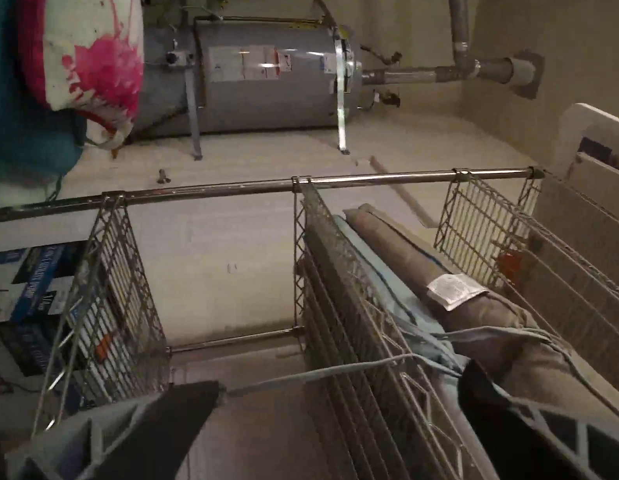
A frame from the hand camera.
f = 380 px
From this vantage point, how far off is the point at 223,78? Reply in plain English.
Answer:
The z-distance from the camera to the point at 223,78 is 2166 mm.
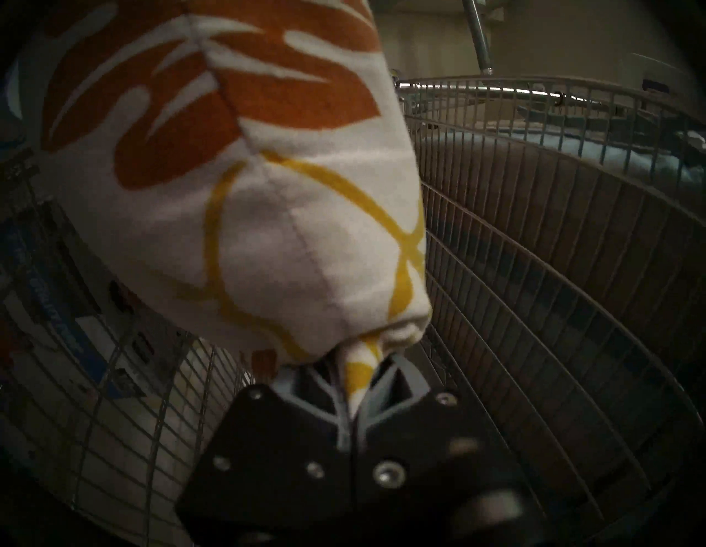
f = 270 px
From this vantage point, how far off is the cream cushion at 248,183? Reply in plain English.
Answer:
The z-distance from the camera to the cream cushion at 248,183 is 62 mm.
